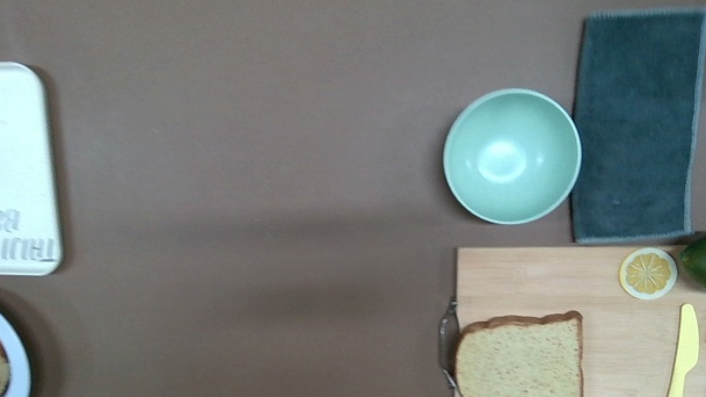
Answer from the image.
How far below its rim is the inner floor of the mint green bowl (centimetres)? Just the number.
4.0

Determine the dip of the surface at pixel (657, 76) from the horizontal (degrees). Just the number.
2

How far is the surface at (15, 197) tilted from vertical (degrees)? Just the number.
89

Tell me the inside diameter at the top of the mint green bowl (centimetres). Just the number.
12.5

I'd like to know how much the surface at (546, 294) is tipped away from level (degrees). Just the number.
1

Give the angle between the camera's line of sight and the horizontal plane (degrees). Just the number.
82

